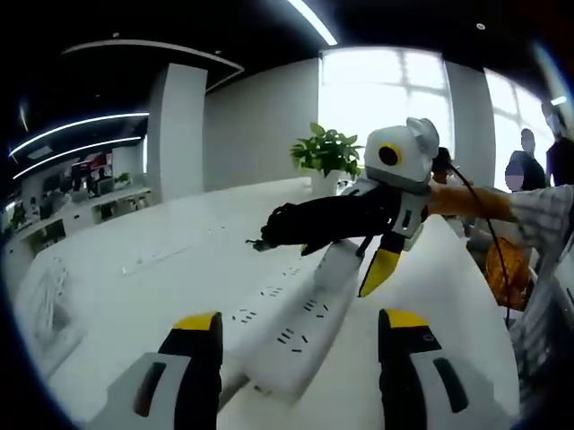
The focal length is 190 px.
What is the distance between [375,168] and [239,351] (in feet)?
0.74

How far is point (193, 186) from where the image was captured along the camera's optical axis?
96.40 inches

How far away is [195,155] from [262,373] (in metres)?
2.90

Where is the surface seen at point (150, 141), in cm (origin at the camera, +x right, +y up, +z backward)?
(-211.3, 123.9, -193.9)

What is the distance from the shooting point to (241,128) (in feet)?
8.88

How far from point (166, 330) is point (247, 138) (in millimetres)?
3033

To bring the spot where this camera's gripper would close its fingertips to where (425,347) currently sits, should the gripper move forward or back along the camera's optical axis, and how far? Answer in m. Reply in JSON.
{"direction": "back", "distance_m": 0.069}

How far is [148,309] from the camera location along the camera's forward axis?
170mm

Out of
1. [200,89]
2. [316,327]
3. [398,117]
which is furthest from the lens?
[200,89]

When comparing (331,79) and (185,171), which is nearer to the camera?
(331,79)

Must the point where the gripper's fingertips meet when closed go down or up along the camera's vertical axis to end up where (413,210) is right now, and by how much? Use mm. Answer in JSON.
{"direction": "up", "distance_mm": 67}

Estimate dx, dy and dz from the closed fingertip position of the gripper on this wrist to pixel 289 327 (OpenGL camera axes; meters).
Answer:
(-0.003, -0.035, -0.021)

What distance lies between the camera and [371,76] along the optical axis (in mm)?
1706

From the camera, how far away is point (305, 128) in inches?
90.12

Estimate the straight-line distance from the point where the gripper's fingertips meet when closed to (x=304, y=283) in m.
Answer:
0.08

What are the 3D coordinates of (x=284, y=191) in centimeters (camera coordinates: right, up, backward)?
(-6.1, 18.9, -100.7)

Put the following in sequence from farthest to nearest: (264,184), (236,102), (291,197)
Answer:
1. (236,102)
2. (264,184)
3. (291,197)

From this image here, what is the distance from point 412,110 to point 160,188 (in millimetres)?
3351

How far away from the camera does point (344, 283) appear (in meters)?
0.20

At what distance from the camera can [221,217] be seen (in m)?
0.55

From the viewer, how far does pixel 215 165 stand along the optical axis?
317.2 centimetres

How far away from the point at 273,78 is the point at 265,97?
0.34 m

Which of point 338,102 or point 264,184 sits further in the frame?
point 338,102

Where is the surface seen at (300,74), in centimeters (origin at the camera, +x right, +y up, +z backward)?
(6.7, 213.1, -204.1)

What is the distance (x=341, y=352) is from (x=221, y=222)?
1.475ft

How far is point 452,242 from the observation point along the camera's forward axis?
37.9cm
